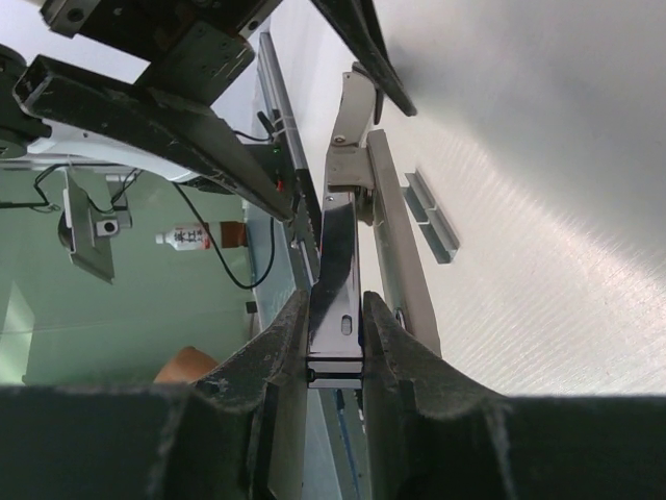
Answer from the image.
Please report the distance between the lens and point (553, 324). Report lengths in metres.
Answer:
About 0.192 m.
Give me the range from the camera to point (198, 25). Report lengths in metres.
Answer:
Close to 0.194 m.
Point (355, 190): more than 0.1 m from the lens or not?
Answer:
Yep.
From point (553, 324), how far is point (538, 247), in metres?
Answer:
I get 0.034 m.
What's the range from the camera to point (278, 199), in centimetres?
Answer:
Its depth is about 22.8 cm.
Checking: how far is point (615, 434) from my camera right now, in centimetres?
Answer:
About 3.1 cm from the camera.
